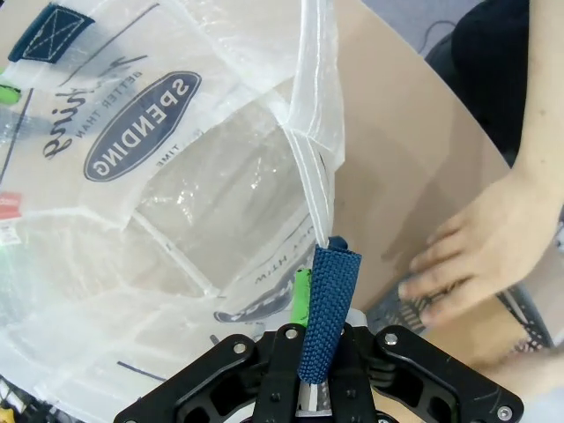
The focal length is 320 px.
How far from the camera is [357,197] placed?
38.0 cm

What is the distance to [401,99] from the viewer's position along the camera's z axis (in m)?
0.36

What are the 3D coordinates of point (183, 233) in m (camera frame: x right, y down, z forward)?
(-0.120, 0.019, 0.376)

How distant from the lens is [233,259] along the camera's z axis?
0.39 metres

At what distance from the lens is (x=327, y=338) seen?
9.4 centimetres

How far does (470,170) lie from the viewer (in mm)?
371

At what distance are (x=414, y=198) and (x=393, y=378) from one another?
0.33 metres

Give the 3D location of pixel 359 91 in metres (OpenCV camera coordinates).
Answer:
(0.094, -0.154, 0.360)

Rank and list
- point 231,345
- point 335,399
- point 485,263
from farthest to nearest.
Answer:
point 485,263 → point 231,345 → point 335,399

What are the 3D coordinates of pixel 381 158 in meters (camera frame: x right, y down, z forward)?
(0.120, -0.073, 0.372)

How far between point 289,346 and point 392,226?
0.32 meters

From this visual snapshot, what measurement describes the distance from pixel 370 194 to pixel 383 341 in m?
0.30

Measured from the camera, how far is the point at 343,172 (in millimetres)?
375

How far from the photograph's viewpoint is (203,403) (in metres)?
0.08

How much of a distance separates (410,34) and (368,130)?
1.13 meters

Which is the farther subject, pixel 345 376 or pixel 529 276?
pixel 529 276

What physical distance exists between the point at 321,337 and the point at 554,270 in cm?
54.2

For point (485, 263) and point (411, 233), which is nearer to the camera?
point (485, 263)

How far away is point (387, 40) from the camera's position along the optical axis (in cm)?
34.8

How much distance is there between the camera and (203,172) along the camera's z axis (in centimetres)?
36.0

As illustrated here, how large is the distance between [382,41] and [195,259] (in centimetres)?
36.3

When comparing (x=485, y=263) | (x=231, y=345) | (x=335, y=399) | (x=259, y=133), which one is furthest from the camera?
(x=259, y=133)

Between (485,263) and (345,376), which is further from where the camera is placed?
(485,263)
